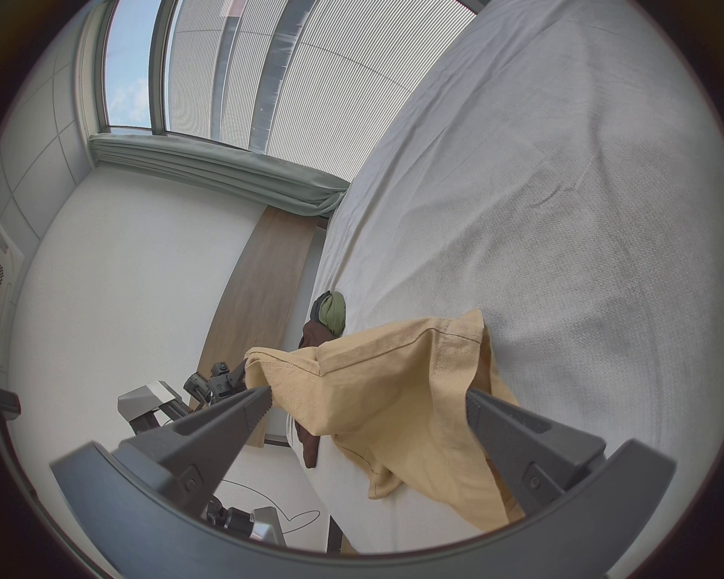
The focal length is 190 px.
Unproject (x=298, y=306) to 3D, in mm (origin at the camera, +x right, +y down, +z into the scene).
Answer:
(-368, 94, 1089)

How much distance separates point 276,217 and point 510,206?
1.38 m

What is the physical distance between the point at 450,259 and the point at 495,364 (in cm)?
13.2

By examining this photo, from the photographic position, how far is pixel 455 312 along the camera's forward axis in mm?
200

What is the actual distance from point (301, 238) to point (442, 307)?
1211 mm

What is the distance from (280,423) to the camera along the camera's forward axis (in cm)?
82.2

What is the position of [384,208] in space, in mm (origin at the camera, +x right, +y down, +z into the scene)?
(56, -207, 477)

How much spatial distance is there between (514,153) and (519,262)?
136 mm

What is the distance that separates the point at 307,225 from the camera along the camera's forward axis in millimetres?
1318

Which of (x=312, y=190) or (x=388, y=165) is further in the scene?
(x=312, y=190)

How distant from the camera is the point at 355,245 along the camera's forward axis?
60.8 centimetres

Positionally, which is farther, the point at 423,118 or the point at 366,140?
the point at 366,140

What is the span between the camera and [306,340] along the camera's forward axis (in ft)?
2.03

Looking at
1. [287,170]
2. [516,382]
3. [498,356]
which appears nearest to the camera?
[516,382]

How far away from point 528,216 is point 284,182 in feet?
4.37

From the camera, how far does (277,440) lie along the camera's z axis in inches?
29.48

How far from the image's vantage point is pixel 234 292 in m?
0.95

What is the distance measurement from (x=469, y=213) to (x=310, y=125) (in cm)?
118.2

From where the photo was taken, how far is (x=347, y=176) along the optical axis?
119.7cm

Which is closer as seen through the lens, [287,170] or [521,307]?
[521,307]

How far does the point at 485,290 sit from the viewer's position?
171 mm

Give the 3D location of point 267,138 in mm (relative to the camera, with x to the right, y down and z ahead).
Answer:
(-595, -942, 960)

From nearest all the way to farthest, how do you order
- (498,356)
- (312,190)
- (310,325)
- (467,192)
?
(498,356) < (467,192) < (310,325) < (312,190)
